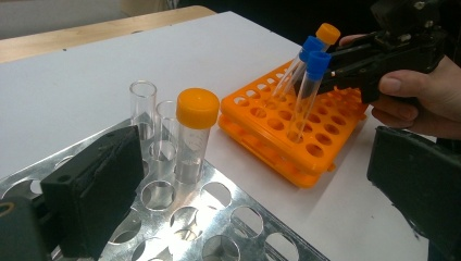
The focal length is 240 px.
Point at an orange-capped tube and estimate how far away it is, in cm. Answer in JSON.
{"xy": [197, 109], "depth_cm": 11.0}
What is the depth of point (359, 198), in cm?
25.2
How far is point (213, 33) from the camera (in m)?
0.479
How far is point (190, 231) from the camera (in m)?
0.122
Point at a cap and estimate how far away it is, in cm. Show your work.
Position in the image: (319, 57)
Edge pixels: (315, 79), (320, 52)
Apparent size = √((320 - 315)² + (79 - 52)²) = 27 px
Real size ≈ 2.1 cm
Distance = focal length × real size / apparent size = 240 × 2.1 / 27 = 18.7 cm
